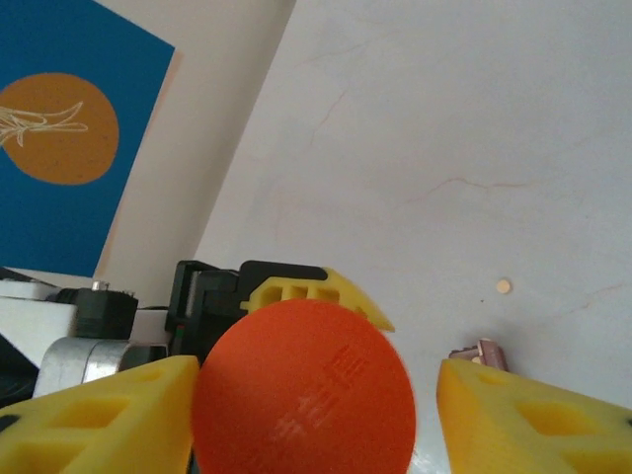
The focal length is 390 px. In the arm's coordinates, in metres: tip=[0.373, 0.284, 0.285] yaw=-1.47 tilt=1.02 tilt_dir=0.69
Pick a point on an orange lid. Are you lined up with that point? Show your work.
Orange lid: pixel (303, 392)
Going straight down, the gripper lands at: (319, 375)
Error right in the picture: about 0.005 m, ignoring height (the point only appears left of the landing spot because of the viewpoint)
Error up in the picture: about -0.003 m
Picture right, in the arm's axes = (cos(yaw), sin(yaw)) = (cos(-1.47), sin(-1.47)) = (0.101, -0.995)
Picture up, in the arm's axes = (-sin(yaw), cos(yaw)) = (0.995, 0.101)
Move = error right * picture right + error up * picture up = 0.005 * (0.101, -0.995) + (-0.003) * (0.995, 0.101) = (-0.002, -0.005) m
Goal = tip + move = (0.373, 0.284) + (-0.002, -0.005) = (0.371, 0.279) m
Length of the move = sqrt((-0.002)^2 + (-0.005)^2) = 0.005 m
Lined up (within 0.02 m)? 0.005 < 0.02, so yes
